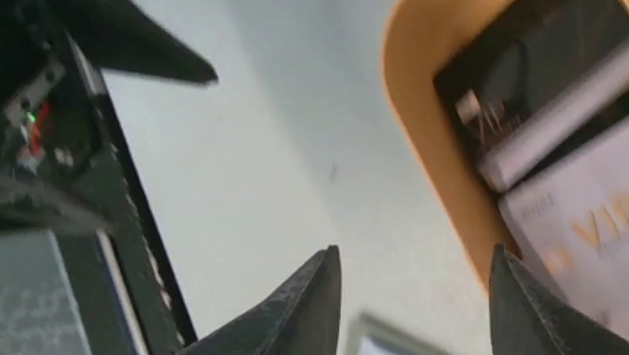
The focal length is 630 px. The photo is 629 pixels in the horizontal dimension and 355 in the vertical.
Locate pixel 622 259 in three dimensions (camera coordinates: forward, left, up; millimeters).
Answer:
(216, -113, -30)

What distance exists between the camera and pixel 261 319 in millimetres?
101

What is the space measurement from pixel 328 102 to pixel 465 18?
0.103 meters

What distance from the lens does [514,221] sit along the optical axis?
244 millimetres

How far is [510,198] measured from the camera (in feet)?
0.805

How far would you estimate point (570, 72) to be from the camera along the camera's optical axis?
0.229 meters

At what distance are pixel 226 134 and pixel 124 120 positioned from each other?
0.402ft

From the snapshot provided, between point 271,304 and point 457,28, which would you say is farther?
point 457,28

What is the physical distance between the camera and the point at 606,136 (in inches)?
8.58

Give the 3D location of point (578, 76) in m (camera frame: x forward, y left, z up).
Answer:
(0.226, -0.100, 0.039)

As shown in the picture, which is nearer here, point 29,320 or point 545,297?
point 545,297

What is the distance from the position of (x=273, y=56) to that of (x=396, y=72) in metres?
0.128

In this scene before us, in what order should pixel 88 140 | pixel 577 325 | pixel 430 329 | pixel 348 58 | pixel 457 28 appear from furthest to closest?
pixel 88 140
pixel 348 58
pixel 430 329
pixel 457 28
pixel 577 325

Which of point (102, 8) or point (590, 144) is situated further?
point (102, 8)

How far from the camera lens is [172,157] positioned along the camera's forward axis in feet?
1.493

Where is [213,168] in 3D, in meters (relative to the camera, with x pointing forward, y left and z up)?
(0.423, 0.063, 0.006)

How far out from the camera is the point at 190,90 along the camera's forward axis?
0.438 meters

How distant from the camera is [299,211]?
0.366 m

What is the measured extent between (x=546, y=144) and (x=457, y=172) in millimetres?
40

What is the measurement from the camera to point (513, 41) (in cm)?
24.9

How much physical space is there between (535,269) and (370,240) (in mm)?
107

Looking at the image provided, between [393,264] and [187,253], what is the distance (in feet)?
0.593

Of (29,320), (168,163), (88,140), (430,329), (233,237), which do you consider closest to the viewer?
(430,329)
